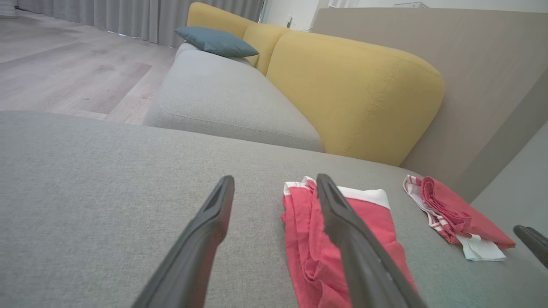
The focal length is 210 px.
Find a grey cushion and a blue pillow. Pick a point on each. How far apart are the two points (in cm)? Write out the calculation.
Grey cushion: pixel (219, 101), depth: about 63.7 cm
Blue pillow: pixel (215, 42), depth: about 145.8 cm
Gap in the image plane: about 70.9 cm
Depth gap = 145.8 - 63.7 = 82.1 cm
Total distance = sqrt(gap in the image plane^2 + depth gap^2) = sqrt(70.9^2 + 82.1^2) = 108.5 cm
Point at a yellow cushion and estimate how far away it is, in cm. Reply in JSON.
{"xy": [364, 89], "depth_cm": 65.7}
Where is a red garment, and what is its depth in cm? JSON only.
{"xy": [317, 270], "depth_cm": 18.7}
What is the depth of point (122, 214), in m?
0.207
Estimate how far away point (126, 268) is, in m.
0.170
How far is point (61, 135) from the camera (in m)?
0.285
